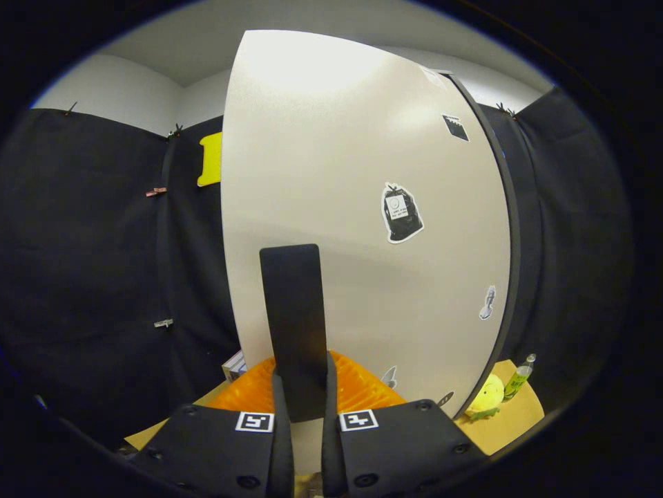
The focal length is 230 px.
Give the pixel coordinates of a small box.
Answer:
[235,364]

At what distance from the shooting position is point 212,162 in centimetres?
88.2

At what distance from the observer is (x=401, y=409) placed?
0.216ft

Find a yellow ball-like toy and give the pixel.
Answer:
(487,397)

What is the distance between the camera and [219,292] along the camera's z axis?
0.889 metres

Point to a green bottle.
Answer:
(519, 377)

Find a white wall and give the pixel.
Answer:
[115,86]

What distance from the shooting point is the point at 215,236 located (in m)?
0.900

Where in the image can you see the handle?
[293,325]

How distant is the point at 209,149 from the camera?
0.879 meters

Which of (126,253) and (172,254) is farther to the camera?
(172,254)

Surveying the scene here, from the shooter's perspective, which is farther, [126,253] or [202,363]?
[202,363]

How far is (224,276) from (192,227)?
304 mm

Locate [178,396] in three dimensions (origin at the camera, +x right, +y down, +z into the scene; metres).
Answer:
(-0.751, 0.862, 0.705)

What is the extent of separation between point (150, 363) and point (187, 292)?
0.457 metres

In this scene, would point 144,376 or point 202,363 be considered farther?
point 202,363

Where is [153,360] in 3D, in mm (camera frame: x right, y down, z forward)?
(-804, 590, 675)

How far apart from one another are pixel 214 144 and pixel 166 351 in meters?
1.175

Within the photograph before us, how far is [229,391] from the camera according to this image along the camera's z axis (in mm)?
83

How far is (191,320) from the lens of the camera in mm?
871

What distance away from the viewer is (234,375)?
17.85 inches

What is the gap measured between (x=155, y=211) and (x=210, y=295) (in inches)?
22.37

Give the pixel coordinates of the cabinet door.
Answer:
(343, 207)
